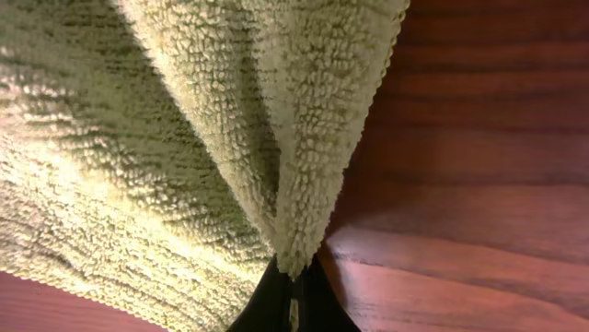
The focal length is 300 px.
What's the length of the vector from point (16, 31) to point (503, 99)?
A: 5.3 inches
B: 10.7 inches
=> A
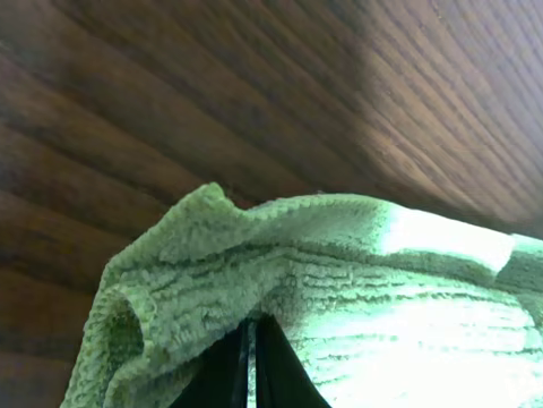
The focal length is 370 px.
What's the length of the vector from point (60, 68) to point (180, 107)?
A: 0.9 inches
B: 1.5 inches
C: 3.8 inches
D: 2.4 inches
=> A
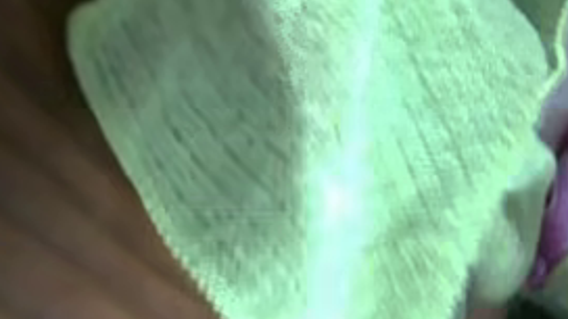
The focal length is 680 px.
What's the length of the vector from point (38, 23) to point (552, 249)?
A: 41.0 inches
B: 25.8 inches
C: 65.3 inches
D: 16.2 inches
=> D
